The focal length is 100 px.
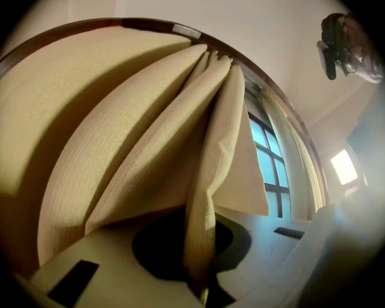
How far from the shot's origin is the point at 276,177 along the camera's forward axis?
0.523 meters

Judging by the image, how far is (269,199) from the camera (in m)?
0.419

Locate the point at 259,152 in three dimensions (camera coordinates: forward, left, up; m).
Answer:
(0.548, -0.429, 0.011)

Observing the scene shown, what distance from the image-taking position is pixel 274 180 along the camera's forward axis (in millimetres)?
505

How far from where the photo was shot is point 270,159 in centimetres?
57.9

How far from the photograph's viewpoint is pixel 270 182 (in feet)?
1.582

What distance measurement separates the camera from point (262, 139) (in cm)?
64.2

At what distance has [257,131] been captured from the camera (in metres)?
0.669

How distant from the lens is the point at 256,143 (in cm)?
58.0

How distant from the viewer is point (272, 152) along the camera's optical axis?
630 mm
